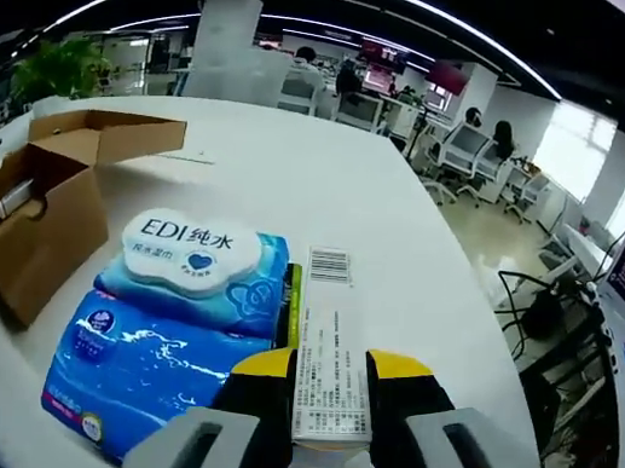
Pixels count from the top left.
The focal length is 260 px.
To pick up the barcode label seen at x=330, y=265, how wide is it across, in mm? 21 mm
